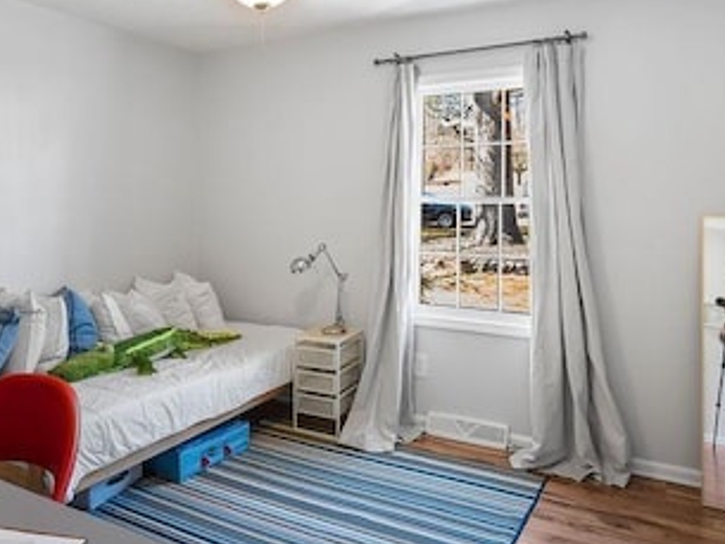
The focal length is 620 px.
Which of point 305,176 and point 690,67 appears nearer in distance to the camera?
point 690,67

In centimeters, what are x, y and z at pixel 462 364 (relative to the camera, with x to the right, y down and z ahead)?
(59, 54, 392)

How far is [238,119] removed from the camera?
4460 millimetres

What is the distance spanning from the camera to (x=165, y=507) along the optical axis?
9.80 feet

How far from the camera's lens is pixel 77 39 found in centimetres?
363

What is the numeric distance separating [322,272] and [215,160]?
1231 millimetres

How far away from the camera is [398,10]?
362 cm

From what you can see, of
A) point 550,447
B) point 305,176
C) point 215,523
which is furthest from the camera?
point 305,176

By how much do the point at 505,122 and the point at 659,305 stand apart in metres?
1.33

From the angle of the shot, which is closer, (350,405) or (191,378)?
(191,378)

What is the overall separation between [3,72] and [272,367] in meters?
2.28

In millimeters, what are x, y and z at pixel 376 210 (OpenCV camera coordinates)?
(80, -416, 4012)

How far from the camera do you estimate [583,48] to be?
3346mm

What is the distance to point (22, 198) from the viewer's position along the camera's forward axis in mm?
3442

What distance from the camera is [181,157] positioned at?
4.54m

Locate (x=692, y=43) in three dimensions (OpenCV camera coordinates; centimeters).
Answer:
(165, -116, 315)

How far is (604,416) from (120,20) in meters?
3.64

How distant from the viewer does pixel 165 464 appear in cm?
326

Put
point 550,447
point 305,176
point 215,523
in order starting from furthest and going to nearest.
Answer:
point 305,176 → point 550,447 → point 215,523

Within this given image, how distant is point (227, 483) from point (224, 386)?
48 cm

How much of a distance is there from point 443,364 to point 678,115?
75.5 inches

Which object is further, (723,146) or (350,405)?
(350,405)

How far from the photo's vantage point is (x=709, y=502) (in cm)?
310
